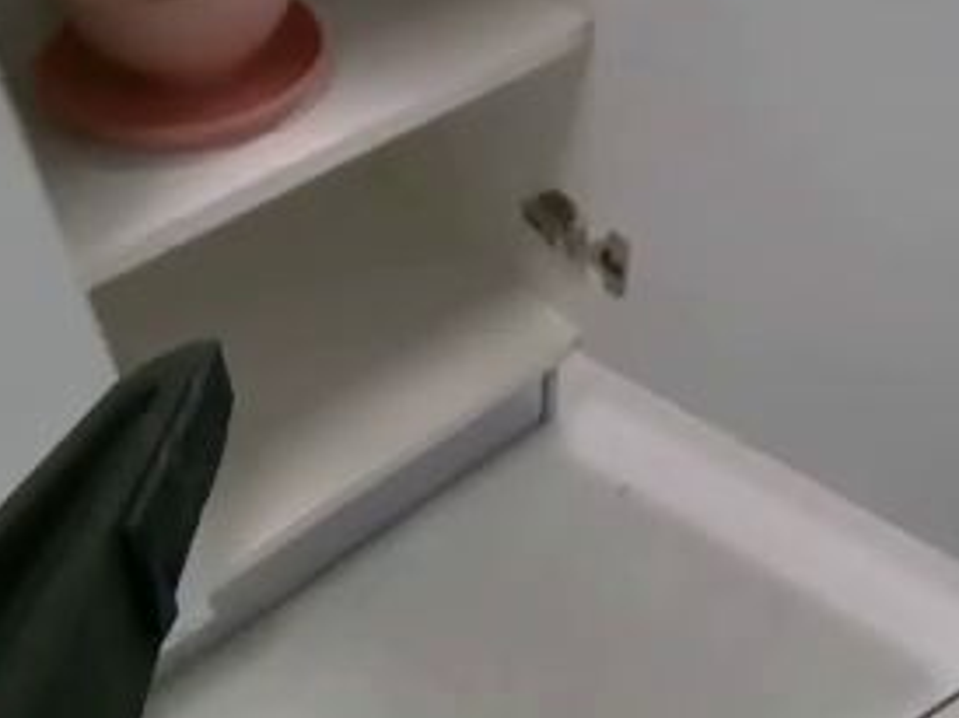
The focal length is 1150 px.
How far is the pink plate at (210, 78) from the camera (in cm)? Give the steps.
Actual size ≈ 15.9 cm
Opposite edges: (42, 100), (323, 65)
Size in the image = √((323 − 42)² + (100 − 65)²) = 283 px
Depth = focal length × actual size / size in the image = 1150 × 15.9 / 283 = 64.6 cm
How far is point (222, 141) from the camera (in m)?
0.658
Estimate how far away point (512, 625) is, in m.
0.925
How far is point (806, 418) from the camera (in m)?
0.854
